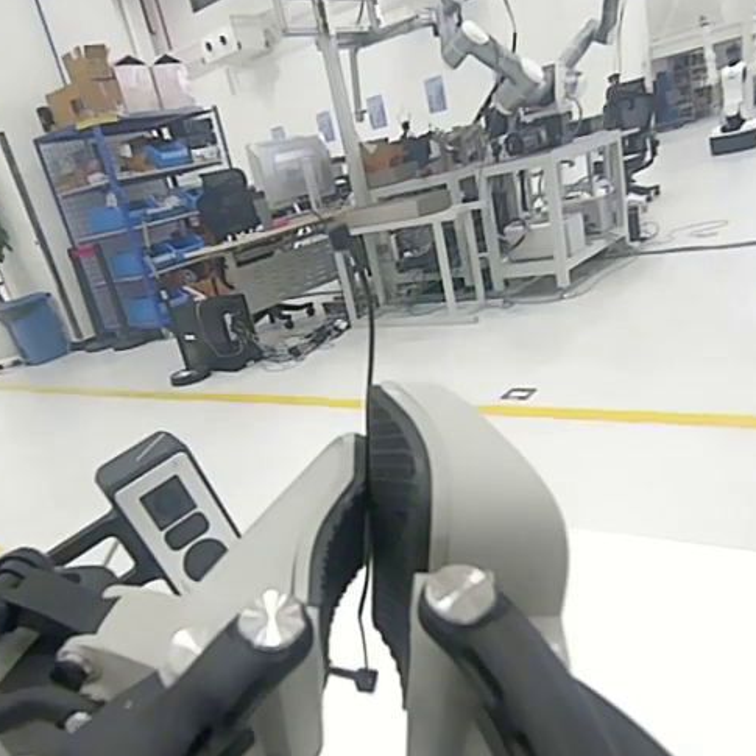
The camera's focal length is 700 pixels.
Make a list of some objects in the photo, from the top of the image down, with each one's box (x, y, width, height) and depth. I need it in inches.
- cardboard box: [62, 44, 53, 40], 188.7 in
- cardboard box: [151, 56, 45, 55], 202.0 in
- cardboard box: [114, 58, 48, 54], 195.5 in
- blue metal shelf: [36, 108, 195, 227], 199.8 in
- computer monitor: [249, 134, 85, 73], 175.3 in
- cardboard box: [362, 140, 43, 36], 179.7 in

